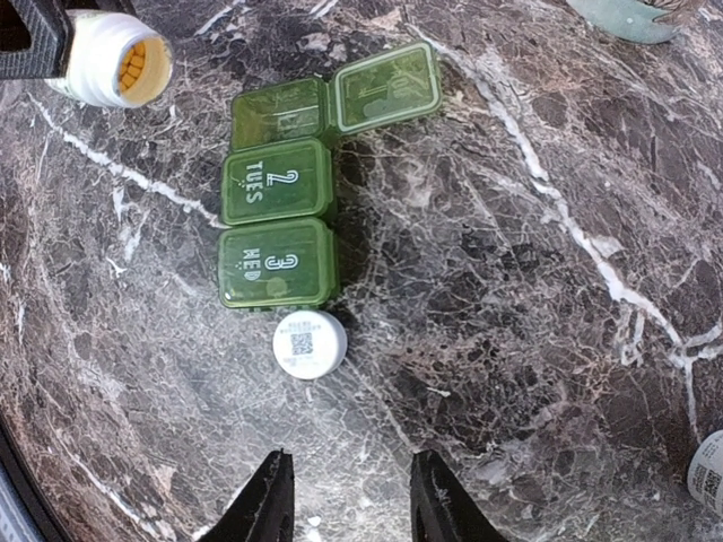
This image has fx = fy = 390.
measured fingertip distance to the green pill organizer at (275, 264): 3in
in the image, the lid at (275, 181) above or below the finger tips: above
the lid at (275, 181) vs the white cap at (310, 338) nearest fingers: the white cap
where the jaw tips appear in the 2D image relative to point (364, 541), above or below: above
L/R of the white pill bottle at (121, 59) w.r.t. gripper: left
